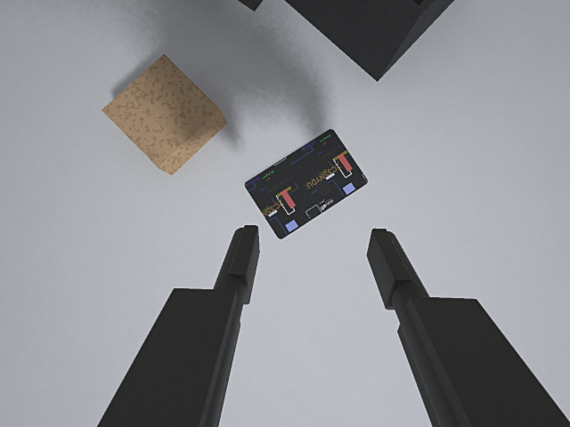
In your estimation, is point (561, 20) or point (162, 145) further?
point (561, 20)

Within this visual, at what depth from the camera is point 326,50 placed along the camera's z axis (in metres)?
0.21

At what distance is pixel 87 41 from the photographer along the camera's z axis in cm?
21.1

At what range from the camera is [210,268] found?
19.9cm

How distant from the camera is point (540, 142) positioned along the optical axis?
0.21 meters

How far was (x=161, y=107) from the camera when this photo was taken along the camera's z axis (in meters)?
0.18

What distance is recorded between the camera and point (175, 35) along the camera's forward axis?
213mm

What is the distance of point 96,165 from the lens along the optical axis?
0.668 feet

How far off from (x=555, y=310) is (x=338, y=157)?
0.21m

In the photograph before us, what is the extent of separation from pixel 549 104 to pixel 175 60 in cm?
31.4

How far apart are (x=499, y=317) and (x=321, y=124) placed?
20.7 cm

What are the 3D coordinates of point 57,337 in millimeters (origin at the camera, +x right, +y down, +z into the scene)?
(-172, 94, 193)

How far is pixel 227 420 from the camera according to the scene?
0.626 feet

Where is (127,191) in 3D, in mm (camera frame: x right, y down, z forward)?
(-125, -17, 202)

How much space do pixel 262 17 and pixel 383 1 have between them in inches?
4.14

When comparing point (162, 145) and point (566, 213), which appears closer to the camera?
point (162, 145)
